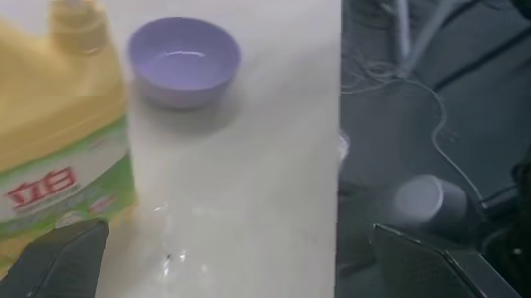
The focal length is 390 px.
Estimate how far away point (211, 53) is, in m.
0.458
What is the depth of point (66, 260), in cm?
7.4
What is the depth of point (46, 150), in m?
0.207
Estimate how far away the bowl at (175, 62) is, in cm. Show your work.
Physical span ~ 11.9 cm
Endpoints: (131, 62), (240, 62)
Span in pixels = 240 - 131 = 109 px
Distance = focal length * physical span / span in pixels = 390 * 11.9 / 109 = 42.6 cm
